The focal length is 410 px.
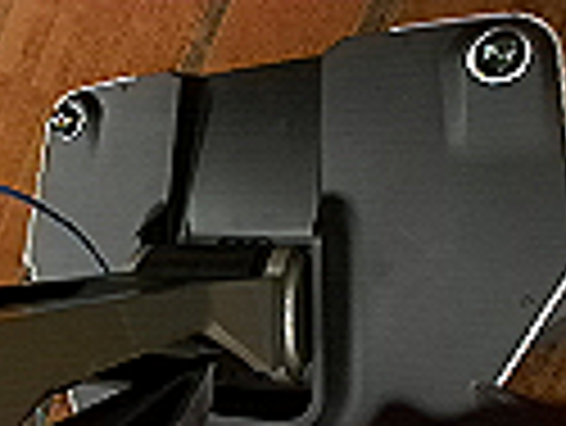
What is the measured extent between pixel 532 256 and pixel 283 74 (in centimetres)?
34.3

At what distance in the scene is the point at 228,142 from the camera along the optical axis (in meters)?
0.515

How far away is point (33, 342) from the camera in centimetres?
16.3

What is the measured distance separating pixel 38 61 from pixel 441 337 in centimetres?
108.4

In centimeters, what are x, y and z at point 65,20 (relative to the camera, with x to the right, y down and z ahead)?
(-52.0, -46.2, 97.3)

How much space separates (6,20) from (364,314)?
118.3cm

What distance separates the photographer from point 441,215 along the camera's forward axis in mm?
397

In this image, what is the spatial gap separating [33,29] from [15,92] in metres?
0.164

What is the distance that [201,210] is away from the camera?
0.503m

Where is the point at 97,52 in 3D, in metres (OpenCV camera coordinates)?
(-0.423, -0.367, 0.927)

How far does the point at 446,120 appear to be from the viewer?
0.405m

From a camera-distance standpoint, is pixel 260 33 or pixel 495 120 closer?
pixel 495 120

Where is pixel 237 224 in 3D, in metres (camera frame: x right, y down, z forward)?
(-0.053, 0.013, 0.482)

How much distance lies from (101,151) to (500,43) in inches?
18.73

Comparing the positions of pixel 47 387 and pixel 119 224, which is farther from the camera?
pixel 119 224

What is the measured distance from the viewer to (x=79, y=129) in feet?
1.816

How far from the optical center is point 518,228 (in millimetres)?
375

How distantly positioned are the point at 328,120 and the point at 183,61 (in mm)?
535

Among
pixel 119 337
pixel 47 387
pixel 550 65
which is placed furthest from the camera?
pixel 550 65

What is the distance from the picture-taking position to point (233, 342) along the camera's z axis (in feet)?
1.028

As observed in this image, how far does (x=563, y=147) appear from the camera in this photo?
367mm

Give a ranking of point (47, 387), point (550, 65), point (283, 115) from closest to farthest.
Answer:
point (47, 387) < point (550, 65) < point (283, 115)

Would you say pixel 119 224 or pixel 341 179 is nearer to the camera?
pixel 341 179
